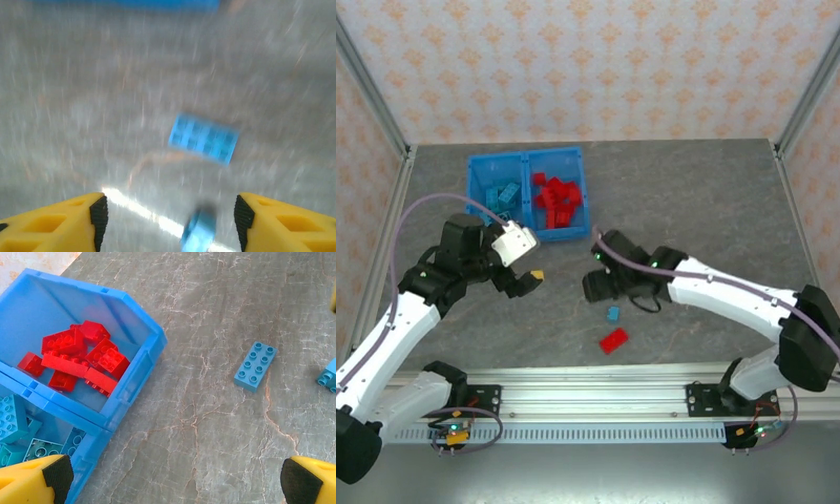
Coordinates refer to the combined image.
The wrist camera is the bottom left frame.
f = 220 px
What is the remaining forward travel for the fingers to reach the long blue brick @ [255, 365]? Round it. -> 20 cm
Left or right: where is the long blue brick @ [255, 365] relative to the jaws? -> right
